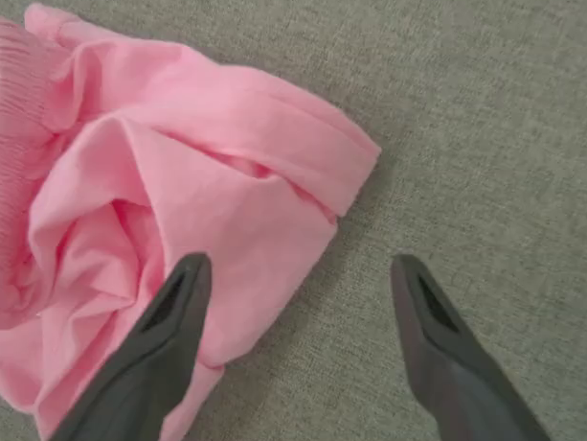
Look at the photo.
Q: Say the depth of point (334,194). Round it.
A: Maybe 16 centimetres.
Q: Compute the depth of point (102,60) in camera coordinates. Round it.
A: 17 centimetres from the camera.
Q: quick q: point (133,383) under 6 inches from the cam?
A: yes
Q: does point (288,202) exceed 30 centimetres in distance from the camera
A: no
